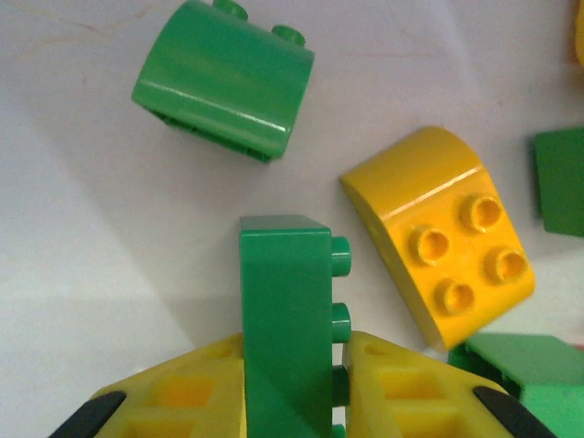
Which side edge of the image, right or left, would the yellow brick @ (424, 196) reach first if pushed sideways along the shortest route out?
Right.
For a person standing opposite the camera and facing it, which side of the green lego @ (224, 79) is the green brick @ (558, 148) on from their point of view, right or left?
Left.
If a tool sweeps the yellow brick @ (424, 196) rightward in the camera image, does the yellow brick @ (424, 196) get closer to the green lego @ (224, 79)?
No.
